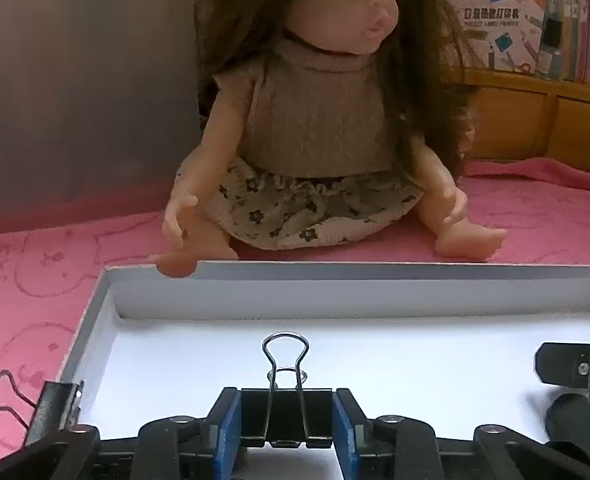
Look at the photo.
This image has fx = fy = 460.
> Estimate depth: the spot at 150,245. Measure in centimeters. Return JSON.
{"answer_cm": 29.1}
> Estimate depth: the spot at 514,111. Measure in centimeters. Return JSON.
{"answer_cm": 37.9}
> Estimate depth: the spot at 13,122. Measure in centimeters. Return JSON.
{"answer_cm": 28.9}
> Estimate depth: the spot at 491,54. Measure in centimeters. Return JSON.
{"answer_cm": 35.6}
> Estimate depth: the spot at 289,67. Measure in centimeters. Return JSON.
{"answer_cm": 25.6}
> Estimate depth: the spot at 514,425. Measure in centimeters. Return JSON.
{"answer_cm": 18.4}
